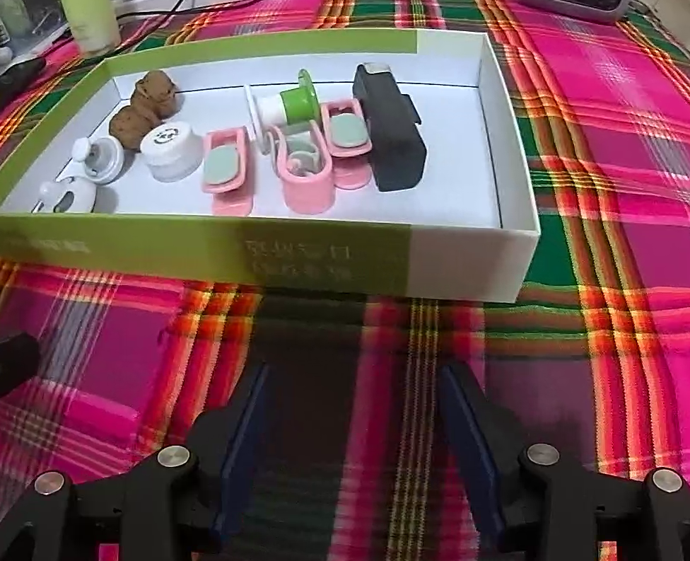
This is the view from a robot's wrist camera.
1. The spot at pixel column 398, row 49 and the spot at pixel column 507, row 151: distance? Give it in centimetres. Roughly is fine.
Going straight from the spot at pixel column 398, row 49 to the spot at pixel column 507, row 151 covers 10cm.
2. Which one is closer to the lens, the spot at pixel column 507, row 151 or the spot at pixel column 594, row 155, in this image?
Comparing the spot at pixel column 507, row 151 and the spot at pixel column 594, row 155, the smaller distance from the camera belongs to the spot at pixel column 507, row 151.
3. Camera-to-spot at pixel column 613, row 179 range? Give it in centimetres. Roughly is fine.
The spot at pixel column 613, row 179 lies at roughly 17cm from the camera.
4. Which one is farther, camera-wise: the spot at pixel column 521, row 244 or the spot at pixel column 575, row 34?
Of the spot at pixel column 521, row 244 and the spot at pixel column 575, row 34, the one farther from the camera is the spot at pixel column 575, row 34.
